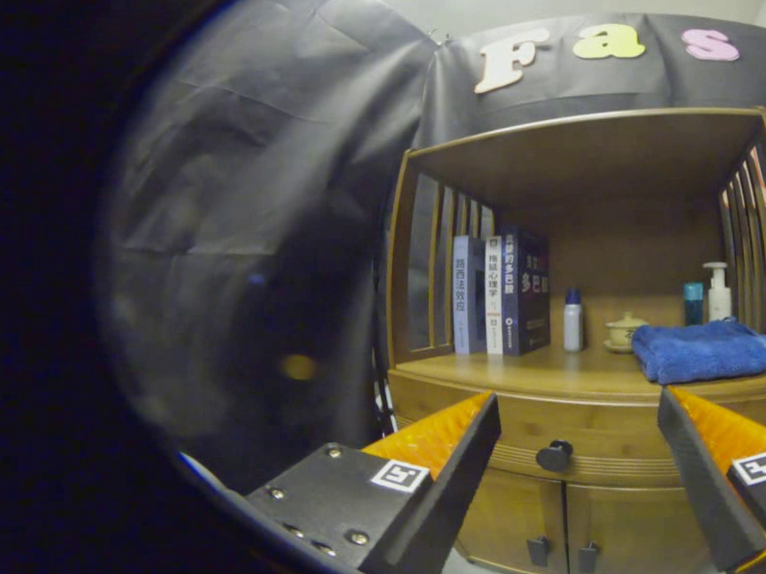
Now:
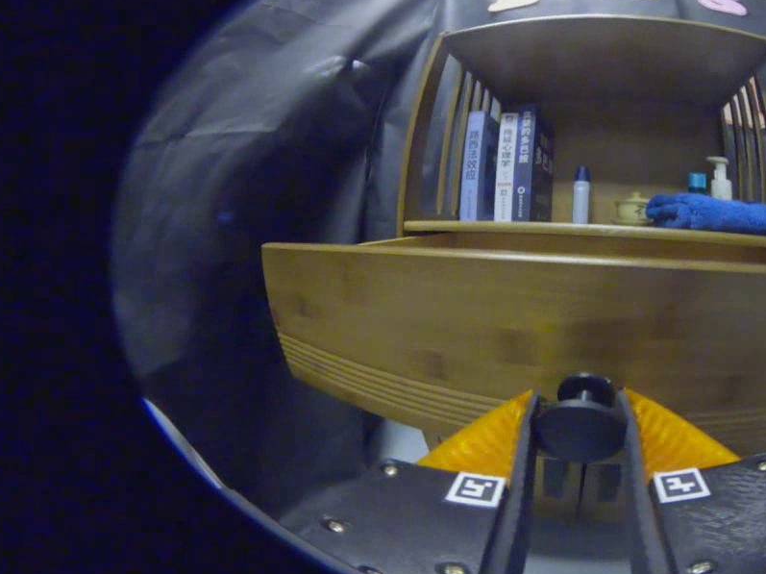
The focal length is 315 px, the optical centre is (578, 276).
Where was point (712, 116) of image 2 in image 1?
[711, 203]
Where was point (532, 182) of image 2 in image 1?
[520, 312]
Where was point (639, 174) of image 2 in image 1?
[635, 284]
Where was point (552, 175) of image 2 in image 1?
[547, 293]
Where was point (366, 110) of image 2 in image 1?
[366, 217]
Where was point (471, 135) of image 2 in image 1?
[457, 263]
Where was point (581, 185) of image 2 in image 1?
[572, 308]
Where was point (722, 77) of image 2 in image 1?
[713, 163]
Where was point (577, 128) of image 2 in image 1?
[569, 235]
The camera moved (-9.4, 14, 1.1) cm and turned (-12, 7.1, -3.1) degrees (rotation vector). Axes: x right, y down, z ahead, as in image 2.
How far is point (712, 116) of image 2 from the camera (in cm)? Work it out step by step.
Match in image 1: (711, 203)
Lens distortion: too large to triangulate
Depth ~ 62.3 cm
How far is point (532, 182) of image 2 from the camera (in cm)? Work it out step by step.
Match in image 1: (520, 312)
Lens distortion: too large to triangulate
Depth ~ 54.1 cm
